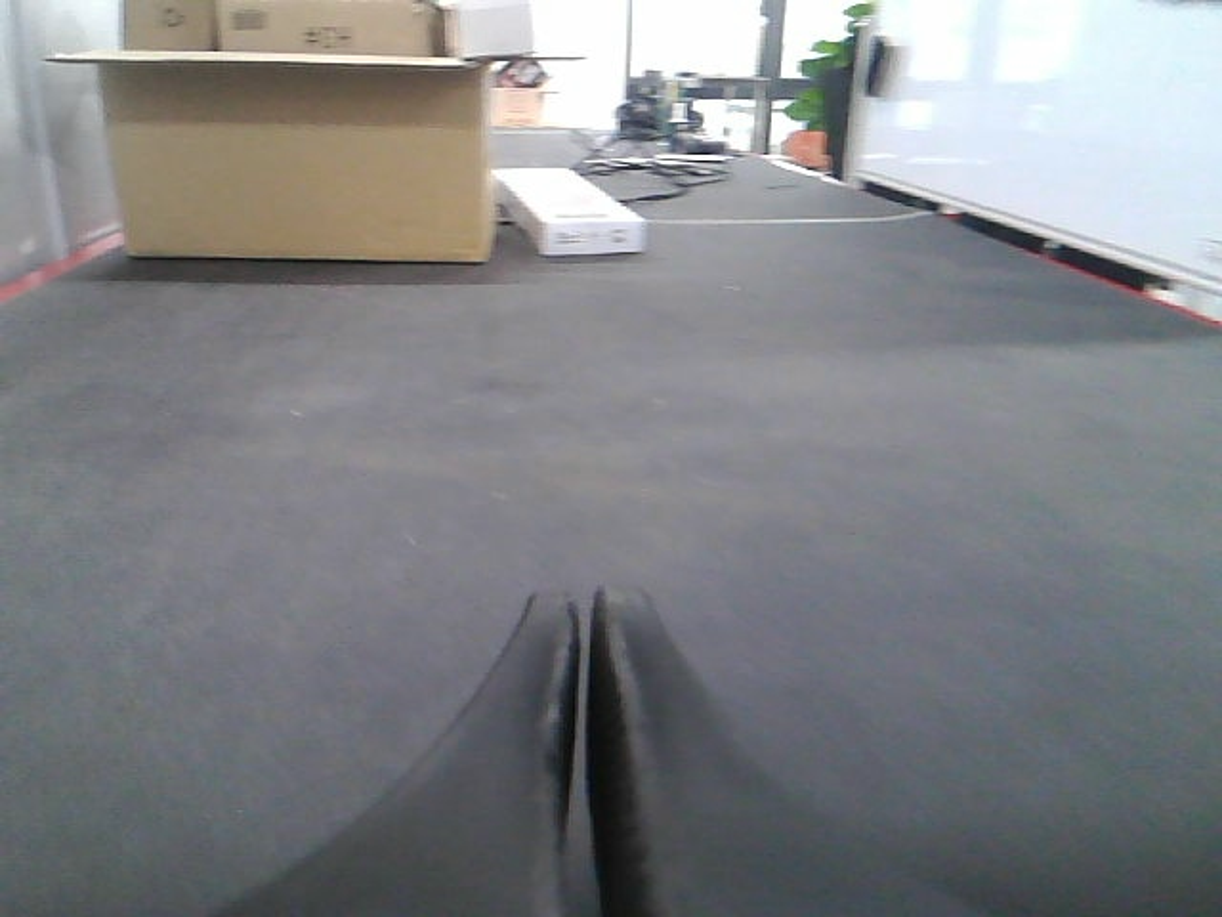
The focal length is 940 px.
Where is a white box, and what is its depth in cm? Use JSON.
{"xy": [569, 218], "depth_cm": 130.7}
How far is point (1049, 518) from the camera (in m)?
0.570
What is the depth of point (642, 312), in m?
1.013
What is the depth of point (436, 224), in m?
1.211
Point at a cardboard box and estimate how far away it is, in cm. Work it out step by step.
Position in the image: (243, 153)
Edge pixels: (111, 152), (487, 159)
Span in pixels = sqrt((487 - 111)**2 + (159 - 152)**2) = 376 px
Physical span ~ 45.5 cm
Depth = focal length * physical span / span in pixels = 940 * 45.5 / 376 = 113.8 cm
